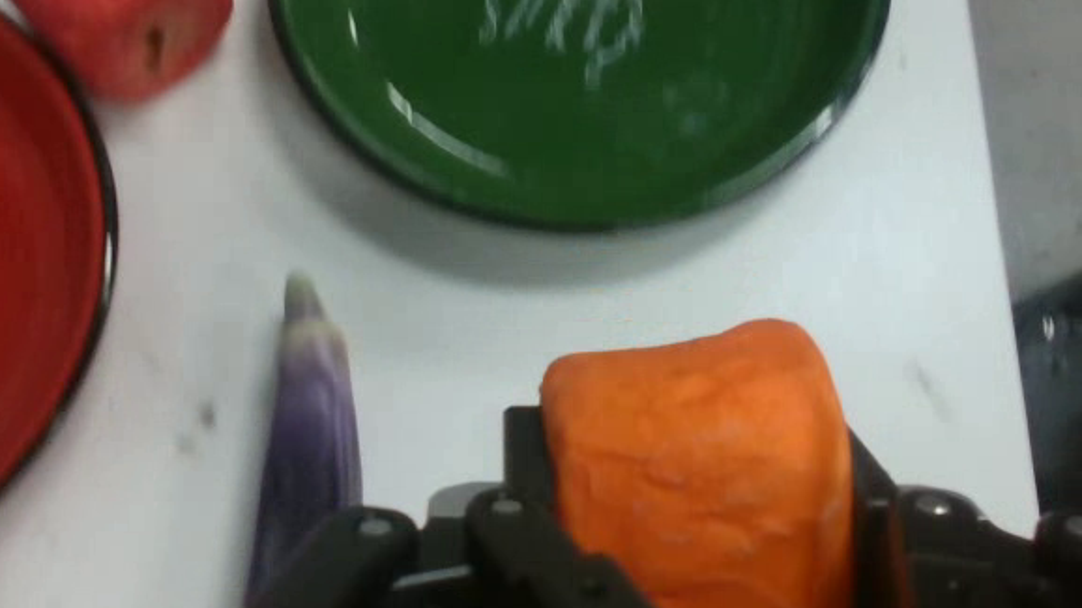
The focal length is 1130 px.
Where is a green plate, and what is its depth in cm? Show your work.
Pixel: (547, 75)
Edge pixels: (274, 20), (884, 20)
Size in the image = 884 - 274 = 610 px
Real size ≈ 21.2 cm
Distance = focal length · real size / size in the image = 1130 · 21.2 / 610 = 39.3 cm
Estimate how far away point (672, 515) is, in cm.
14.7
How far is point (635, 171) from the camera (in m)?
0.408
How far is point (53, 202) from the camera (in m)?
0.398
